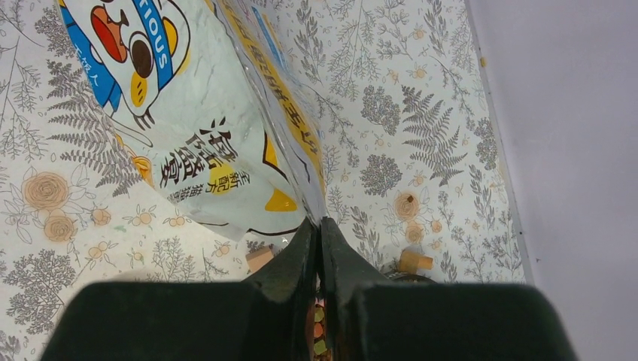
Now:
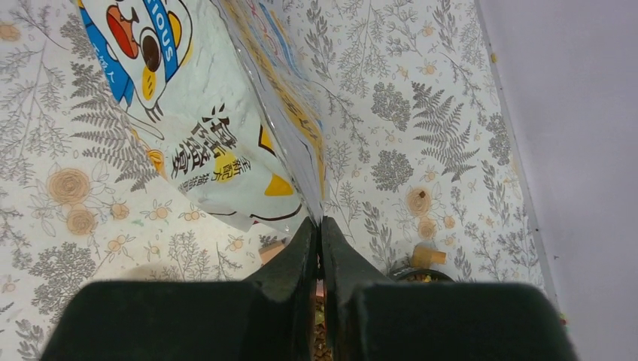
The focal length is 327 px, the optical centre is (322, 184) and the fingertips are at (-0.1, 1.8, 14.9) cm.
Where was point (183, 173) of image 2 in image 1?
[173, 182]
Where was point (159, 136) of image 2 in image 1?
[147, 143]
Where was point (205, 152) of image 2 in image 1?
[199, 162]
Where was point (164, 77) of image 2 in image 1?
[156, 85]
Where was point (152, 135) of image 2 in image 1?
[139, 142]
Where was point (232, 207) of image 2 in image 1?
[226, 219]
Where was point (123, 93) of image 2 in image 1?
[108, 97]
